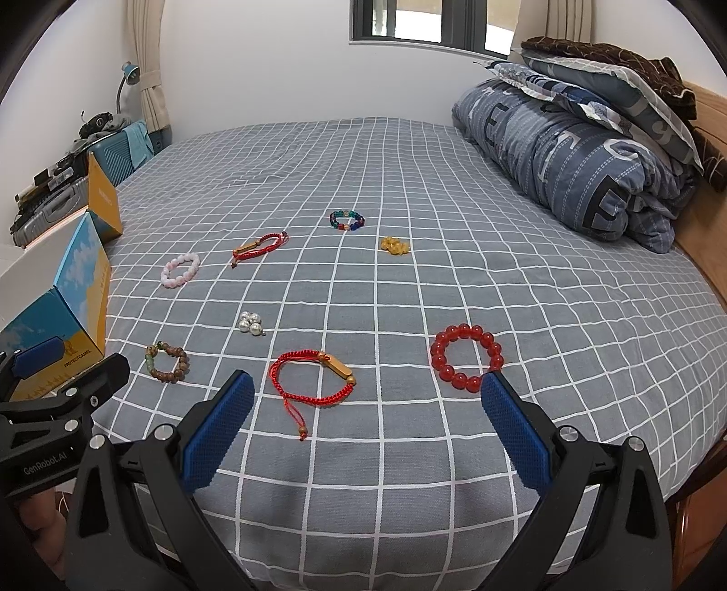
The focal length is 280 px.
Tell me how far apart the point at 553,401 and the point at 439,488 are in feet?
0.442

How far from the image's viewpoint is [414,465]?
0.169 metres

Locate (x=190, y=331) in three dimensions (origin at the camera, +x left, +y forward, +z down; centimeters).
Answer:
(19.4, 25.3, 3.8)

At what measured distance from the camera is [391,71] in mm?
893

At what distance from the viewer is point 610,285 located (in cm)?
31.4

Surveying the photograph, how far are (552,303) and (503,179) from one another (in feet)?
1.880

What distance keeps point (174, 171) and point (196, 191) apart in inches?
13.82

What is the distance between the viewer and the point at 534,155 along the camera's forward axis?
0.520 meters

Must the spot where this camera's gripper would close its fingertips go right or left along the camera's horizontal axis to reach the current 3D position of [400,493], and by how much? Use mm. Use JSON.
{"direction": "right", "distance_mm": 19}

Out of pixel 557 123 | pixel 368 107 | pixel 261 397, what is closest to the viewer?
pixel 261 397

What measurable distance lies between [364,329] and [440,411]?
0.108 m

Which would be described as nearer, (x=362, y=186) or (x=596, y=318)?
(x=596, y=318)

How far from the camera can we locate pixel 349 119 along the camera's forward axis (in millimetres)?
1031

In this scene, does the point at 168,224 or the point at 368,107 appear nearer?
the point at 168,224

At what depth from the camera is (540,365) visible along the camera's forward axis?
23.5 centimetres

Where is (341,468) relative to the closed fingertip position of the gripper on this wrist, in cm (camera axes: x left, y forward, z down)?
(2.1, 3.8, 8.3)

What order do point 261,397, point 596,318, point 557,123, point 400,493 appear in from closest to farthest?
point 400,493
point 261,397
point 596,318
point 557,123

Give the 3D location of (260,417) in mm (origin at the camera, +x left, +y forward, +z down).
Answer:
(87, 192, 95)

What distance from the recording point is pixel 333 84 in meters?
0.939

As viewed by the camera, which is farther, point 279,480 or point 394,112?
point 394,112

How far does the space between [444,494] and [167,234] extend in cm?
57.3

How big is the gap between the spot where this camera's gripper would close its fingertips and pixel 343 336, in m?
0.136

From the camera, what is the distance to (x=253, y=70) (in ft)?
2.826

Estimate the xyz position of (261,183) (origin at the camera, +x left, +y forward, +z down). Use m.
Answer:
(0.276, 0.624, -0.281)

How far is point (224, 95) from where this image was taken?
3.034 feet

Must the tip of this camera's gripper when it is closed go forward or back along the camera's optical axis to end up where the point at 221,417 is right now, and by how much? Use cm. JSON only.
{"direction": "back", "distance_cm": 5.1}

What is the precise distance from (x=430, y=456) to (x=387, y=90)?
126.4 cm
